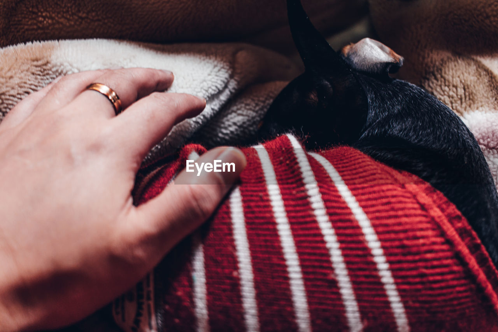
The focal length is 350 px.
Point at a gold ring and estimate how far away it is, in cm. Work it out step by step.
Position in the image: (108, 95)
Opposite edges: (92, 83), (122, 109)
Size in pixels = sqrt((122 - 92)**2 + (109 - 83)**2) = 40 px
True size ~ 1.9 cm
Depth = focal length * true size / size in pixels = 350 * 1.9 / 40 = 16.6 cm
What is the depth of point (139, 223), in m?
0.133
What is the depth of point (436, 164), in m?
0.177
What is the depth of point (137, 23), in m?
0.241
